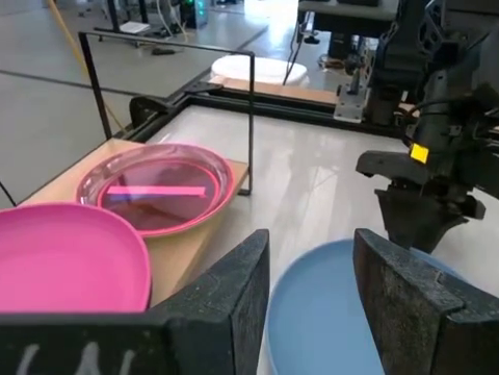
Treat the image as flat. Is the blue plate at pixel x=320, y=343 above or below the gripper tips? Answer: The blue plate at pixel x=320, y=343 appears below the gripper tips in the image.
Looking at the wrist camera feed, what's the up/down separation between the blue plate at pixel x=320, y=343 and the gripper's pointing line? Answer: 161 millimeters down relative to the gripper axis.
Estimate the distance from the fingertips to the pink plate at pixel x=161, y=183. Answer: approx 292 millimeters
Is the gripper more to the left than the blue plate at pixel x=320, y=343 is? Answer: yes
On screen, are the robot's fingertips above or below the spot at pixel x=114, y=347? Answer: In the image, the robot's fingertips are above the spot at pixel x=114, y=347.
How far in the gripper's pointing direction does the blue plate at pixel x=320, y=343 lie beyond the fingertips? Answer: Still 125 millimeters.
